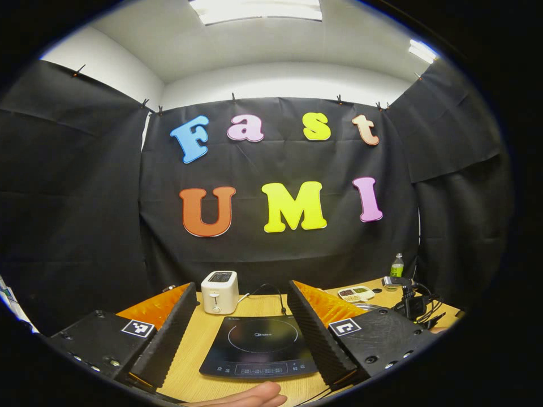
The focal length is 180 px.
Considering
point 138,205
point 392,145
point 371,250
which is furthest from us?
point 392,145

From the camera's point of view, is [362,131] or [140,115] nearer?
[140,115]

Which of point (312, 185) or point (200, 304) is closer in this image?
point (200, 304)

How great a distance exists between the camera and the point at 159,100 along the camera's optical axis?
1806 millimetres

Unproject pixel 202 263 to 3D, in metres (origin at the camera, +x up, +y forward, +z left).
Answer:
(-0.400, 0.938, 0.393)

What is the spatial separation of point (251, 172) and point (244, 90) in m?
1.41

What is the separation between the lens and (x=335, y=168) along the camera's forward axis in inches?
45.85

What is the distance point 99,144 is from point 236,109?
1.02m

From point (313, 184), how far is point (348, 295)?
77.5 centimetres

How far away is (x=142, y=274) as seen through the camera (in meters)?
0.80

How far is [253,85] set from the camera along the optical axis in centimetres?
172.5

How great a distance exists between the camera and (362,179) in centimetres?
112.6

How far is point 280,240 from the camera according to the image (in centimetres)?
103.4

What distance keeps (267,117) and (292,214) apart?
2.718 feet

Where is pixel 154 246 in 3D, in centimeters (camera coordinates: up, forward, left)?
(-30.7, 91.5, 71.1)

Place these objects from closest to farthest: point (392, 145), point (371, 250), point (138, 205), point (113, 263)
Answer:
point (113, 263) → point (138, 205) → point (371, 250) → point (392, 145)

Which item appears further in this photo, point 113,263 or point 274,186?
point 274,186

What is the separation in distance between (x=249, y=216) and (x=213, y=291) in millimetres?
548

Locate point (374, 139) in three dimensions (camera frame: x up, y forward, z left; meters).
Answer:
(0.574, 1.210, -0.851)

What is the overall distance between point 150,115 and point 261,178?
1.13 metres

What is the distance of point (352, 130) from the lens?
1.24m

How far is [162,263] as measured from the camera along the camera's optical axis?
906 mm

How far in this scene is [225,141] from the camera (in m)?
1.14
